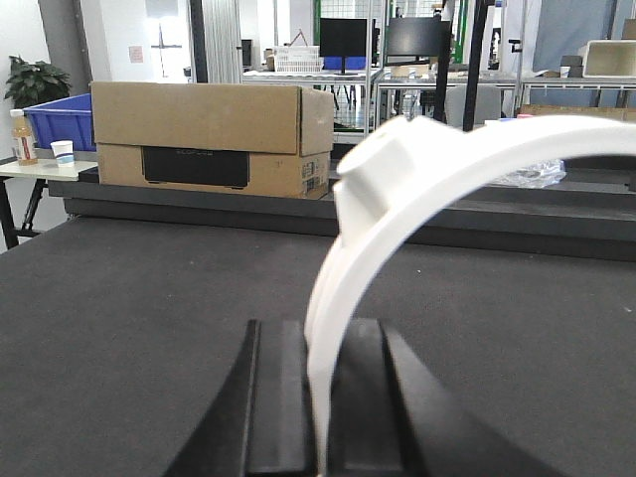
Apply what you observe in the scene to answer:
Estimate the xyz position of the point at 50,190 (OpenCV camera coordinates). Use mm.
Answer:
(-576, -69, 1087)

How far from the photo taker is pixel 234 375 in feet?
0.301

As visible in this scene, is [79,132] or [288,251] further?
[79,132]

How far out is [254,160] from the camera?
3.221 ft

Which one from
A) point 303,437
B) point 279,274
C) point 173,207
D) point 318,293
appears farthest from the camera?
point 173,207

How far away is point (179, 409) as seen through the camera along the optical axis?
1.768ft

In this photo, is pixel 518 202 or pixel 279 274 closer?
pixel 279 274

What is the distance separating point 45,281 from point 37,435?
1.219 feet

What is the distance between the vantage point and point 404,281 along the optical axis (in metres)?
0.798

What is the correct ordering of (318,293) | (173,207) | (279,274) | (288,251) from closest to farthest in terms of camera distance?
(318,293), (279,274), (288,251), (173,207)

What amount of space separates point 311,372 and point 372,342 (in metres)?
0.017

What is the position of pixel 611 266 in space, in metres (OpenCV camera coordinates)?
(0.494, 0.075, 0.832)

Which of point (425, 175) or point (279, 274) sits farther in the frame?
point (279, 274)

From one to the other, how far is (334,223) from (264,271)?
7.31 inches

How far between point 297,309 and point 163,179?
1.594 feet

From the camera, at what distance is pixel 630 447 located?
0.479m

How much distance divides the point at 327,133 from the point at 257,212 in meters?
0.254

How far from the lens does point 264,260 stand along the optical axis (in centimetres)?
87.7

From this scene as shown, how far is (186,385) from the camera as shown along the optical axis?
0.575 m

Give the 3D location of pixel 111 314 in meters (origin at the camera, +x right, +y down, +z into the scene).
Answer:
(-0.294, 0.134, 0.722)

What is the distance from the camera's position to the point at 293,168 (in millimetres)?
968

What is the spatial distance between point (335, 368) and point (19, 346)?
696mm

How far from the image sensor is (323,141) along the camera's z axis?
108.6 centimetres
